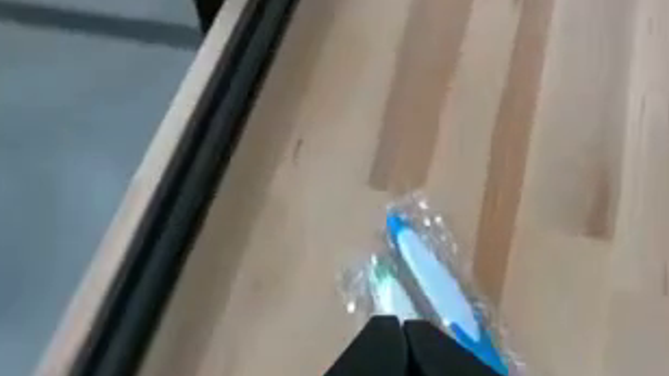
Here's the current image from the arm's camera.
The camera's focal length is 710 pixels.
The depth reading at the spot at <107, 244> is 0.324 m.
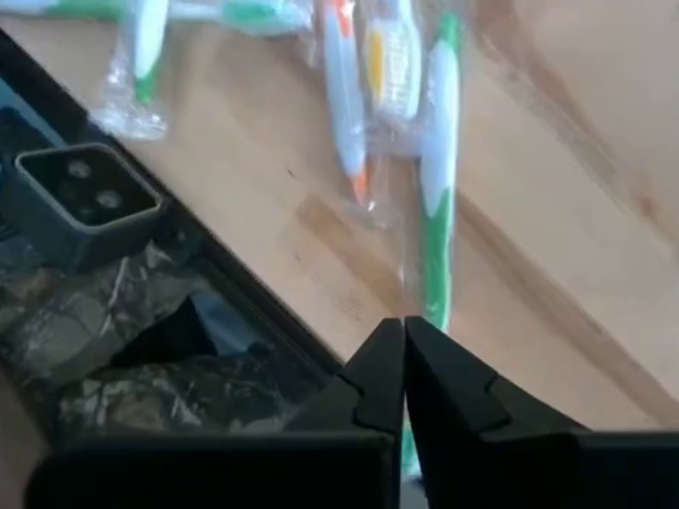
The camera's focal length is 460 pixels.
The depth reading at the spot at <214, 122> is 0.201 m.
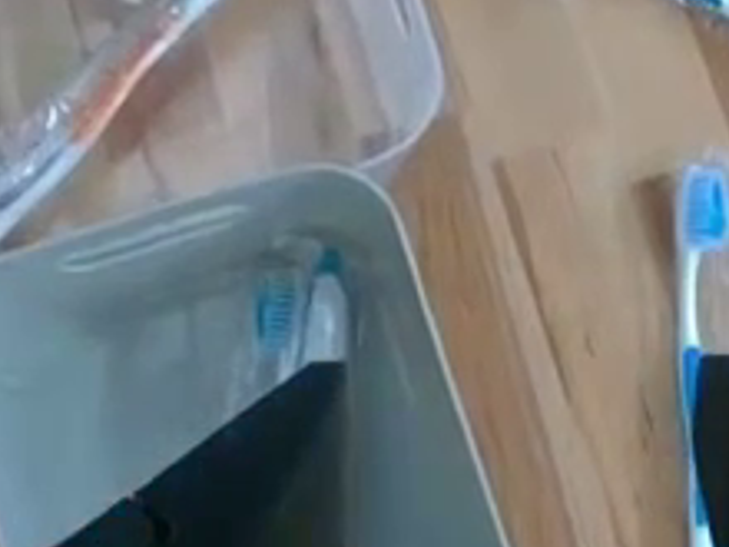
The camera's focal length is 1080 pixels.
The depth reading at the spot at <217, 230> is 0.336 m.
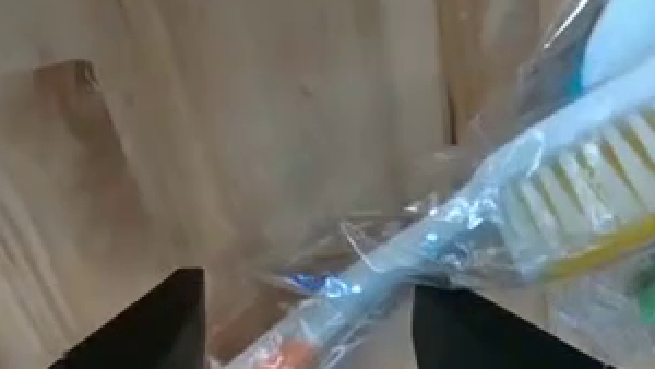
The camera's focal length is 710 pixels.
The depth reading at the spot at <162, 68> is 0.087 m.
